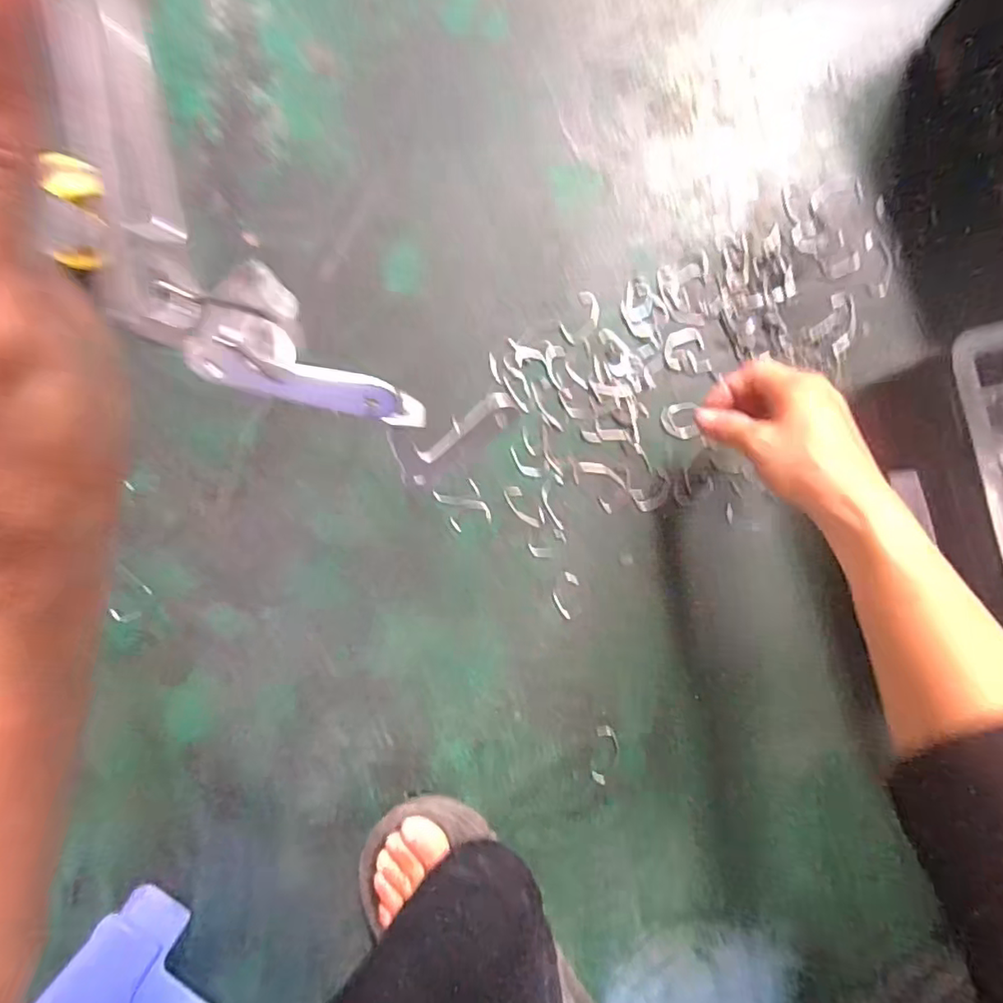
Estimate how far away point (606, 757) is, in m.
0.452
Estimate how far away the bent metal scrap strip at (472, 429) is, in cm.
32.6
